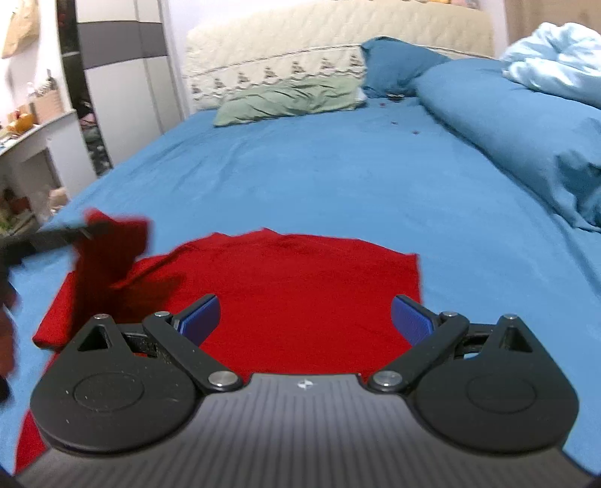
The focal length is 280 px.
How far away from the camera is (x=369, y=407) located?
0.166ft

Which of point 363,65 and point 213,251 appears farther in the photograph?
point 363,65

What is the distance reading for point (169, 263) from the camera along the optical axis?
388 mm

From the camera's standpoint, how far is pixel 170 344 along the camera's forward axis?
0.240ft

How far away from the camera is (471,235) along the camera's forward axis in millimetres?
368

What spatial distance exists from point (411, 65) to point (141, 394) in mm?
1463

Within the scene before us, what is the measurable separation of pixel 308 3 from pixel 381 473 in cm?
168.8

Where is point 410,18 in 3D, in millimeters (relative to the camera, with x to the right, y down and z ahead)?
(565, -1193, 1058)

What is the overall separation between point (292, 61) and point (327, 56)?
18.4 centimetres

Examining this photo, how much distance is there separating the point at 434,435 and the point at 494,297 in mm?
305

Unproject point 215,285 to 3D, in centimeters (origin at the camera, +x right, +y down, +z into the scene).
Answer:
(-11.5, 5.6, 34.5)

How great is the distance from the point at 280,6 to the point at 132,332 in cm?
167.0

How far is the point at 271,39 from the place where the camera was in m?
1.20

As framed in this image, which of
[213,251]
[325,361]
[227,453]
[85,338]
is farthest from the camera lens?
[213,251]

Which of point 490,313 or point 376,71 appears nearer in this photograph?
point 490,313

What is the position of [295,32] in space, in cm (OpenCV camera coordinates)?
(-5.0, -110.1, 117.1)

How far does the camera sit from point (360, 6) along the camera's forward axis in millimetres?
1067

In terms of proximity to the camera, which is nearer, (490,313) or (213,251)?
(490,313)

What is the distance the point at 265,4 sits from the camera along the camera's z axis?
1.13 m

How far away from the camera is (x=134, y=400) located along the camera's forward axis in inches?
1.79

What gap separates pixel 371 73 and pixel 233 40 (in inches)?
30.60

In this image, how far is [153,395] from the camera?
0.159 ft

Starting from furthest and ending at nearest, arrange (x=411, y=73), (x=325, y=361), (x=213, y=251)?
(x=411, y=73)
(x=213, y=251)
(x=325, y=361)
